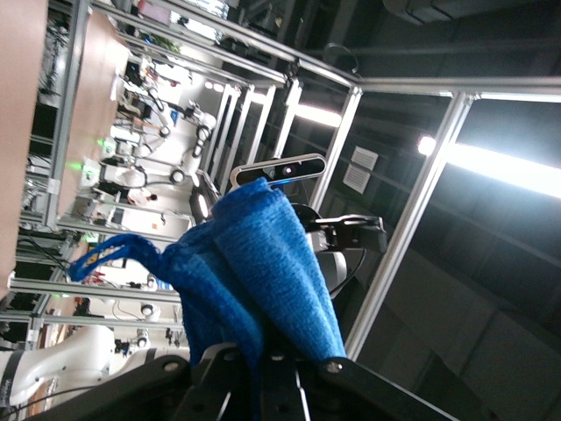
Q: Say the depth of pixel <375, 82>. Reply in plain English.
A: In this image, the depth of pixel <375, 82> is roughly 1281 mm.
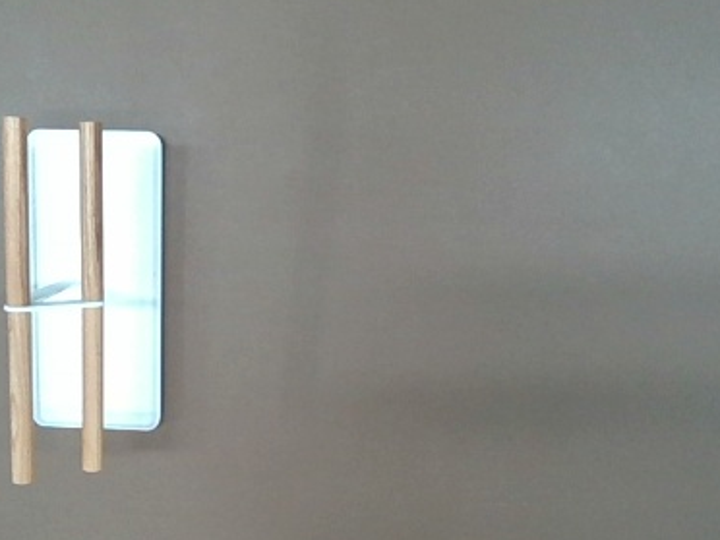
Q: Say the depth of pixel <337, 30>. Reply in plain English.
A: In this image, the depth of pixel <337, 30> is roughly 594 mm.
